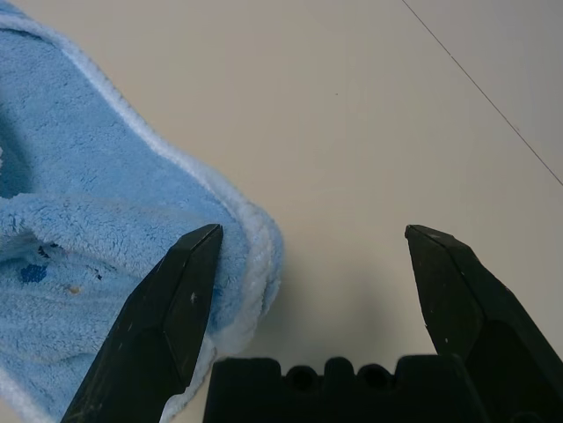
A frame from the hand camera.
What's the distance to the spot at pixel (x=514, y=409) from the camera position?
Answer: 7.2 cm
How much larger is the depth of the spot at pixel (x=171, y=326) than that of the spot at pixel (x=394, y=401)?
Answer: 2.2 cm
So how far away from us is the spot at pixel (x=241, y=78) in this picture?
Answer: 23.8 cm
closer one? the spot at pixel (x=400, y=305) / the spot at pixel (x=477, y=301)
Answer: the spot at pixel (x=477, y=301)
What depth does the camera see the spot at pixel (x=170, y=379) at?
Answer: 8.5 cm
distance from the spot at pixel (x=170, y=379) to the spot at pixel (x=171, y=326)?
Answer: 1.4 cm
